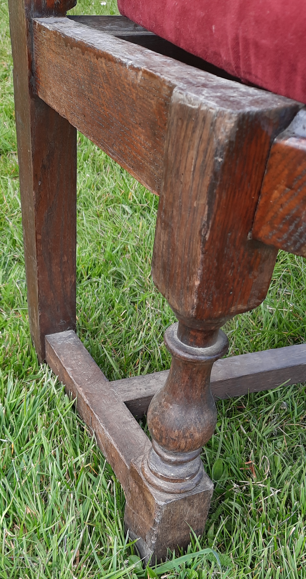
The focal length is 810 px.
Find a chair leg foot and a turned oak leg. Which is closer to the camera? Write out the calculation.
Chair leg foot: pixel (164, 514), depth ≈ 77.1 cm
Turned oak leg: pixel (200, 301), depth ≈ 60.6 cm
Compare the depths: 60.6 < 77.1
Closer: turned oak leg
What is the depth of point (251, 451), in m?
0.966
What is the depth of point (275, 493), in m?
0.894
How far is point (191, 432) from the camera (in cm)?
72.8
